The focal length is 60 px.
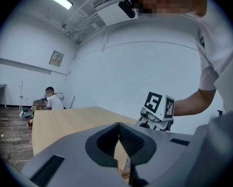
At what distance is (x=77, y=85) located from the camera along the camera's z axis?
5.385ft

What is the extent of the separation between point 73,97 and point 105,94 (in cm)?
143.9

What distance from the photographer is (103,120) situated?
26.29 inches

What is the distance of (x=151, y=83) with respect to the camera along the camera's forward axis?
0.789 m

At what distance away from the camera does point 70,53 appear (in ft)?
6.381

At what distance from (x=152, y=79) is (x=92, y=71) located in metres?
1.346

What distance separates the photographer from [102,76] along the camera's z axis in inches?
47.78

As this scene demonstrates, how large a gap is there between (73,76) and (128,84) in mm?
2089

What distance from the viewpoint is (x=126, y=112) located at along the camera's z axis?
0.934 metres

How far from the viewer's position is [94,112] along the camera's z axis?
0.842 meters

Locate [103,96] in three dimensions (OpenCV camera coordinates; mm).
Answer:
(-270, 71, 1164)

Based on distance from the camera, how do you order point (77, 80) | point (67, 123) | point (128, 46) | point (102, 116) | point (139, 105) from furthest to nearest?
1. point (77, 80)
2. point (128, 46)
3. point (139, 105)
4. point (102, 116)
5. point (67, 123)

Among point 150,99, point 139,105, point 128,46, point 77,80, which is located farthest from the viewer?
point 77,80

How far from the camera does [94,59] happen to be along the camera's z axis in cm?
139.3

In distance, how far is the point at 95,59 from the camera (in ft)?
4.469

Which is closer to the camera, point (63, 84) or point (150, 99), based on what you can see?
point (150, 99)

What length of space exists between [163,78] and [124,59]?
735 mm

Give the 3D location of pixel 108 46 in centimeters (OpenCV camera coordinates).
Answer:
(-19.0, -115.8, 120.7)

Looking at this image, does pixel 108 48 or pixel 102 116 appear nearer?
pixel 102 116

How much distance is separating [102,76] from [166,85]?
1175 mm

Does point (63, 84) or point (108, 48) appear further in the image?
point (63, 84)

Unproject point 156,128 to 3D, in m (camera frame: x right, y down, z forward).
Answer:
(0.123, 0.108, 0.141)

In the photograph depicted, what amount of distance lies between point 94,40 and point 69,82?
1.845 metres
